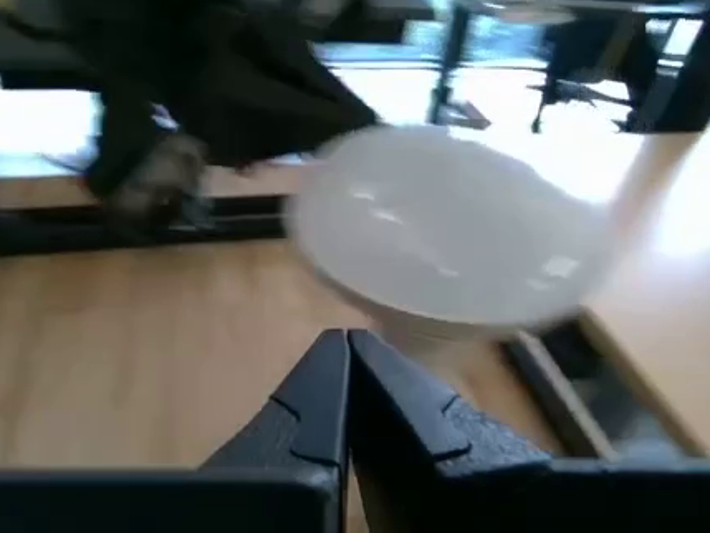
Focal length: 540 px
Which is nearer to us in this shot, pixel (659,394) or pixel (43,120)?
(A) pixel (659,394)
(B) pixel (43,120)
A
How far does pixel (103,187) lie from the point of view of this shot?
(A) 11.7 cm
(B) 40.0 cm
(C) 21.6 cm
C
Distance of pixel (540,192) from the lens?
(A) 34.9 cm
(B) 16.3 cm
B
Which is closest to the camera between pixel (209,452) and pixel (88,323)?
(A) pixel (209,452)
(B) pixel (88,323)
A
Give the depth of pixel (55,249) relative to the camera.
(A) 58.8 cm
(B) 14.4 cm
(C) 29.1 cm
A
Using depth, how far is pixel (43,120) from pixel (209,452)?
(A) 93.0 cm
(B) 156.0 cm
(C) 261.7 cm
C
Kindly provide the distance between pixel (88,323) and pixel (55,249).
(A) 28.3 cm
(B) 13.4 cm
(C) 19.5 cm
B
